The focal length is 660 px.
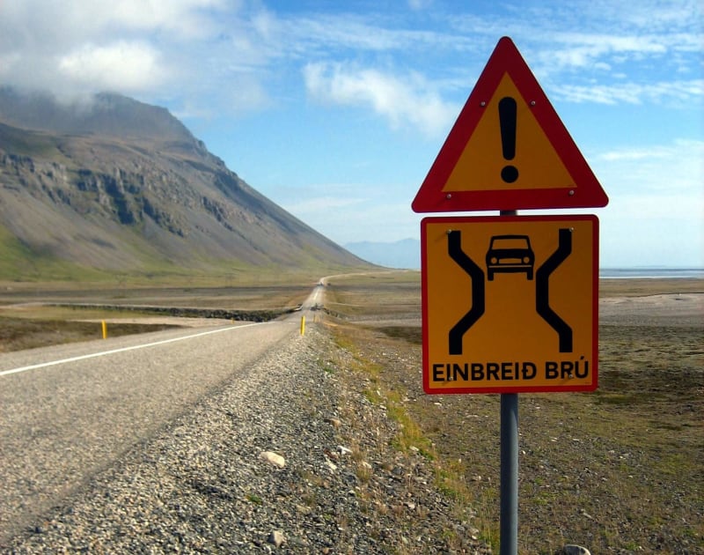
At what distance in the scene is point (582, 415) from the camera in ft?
52.1

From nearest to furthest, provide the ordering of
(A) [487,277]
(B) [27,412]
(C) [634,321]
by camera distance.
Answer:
(A) [487,277] < (B) [27,412] < (C) [634,321]

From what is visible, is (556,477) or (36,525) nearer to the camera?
(36,525)

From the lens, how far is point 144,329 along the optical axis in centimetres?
4056

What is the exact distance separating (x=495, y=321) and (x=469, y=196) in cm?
58

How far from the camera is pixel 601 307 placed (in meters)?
57.7

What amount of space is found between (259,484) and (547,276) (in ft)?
16.0

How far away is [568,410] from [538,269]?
1462 centimetres

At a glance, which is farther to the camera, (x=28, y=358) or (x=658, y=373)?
(x=658, y=373)

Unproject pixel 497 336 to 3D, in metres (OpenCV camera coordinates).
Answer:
(0.65, 0.27, 2.95)

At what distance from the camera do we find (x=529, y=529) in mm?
8461

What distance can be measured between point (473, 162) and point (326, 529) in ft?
14.0

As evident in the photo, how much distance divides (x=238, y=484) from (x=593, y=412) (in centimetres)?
1205

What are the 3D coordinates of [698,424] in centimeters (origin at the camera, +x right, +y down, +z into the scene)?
(799, 338, 1511)

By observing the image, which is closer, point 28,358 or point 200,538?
point 200,538

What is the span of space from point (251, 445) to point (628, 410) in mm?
11986

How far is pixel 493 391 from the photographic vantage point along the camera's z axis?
117 inches

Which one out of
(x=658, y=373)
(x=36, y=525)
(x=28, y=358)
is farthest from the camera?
(x=658, y=373)

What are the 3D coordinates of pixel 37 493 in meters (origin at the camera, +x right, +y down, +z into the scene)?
(-2.88, 1.98, 6.00)

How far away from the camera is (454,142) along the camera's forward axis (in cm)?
301

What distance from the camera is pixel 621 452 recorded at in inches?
493

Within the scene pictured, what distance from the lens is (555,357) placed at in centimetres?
296

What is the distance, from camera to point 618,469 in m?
11.4
